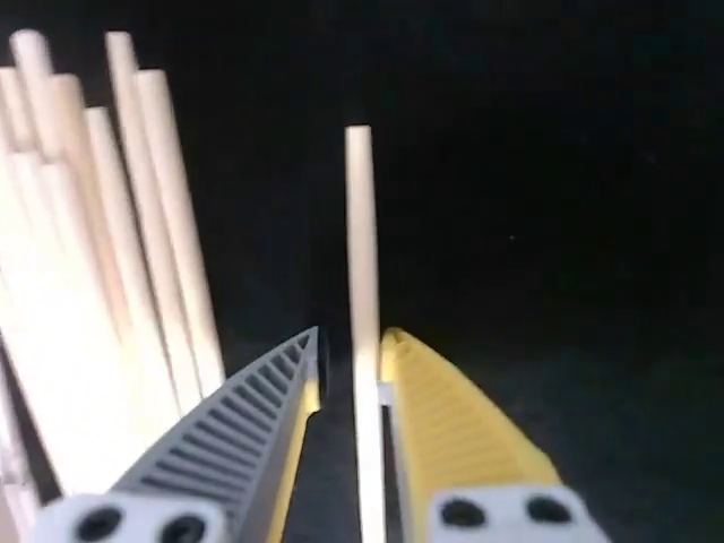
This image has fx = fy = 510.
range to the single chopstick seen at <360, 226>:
0.122m.
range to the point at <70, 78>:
0.120m.
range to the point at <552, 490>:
0.076m.
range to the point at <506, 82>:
0.106m.
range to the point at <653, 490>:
0.139m.
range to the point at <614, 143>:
0.107m.
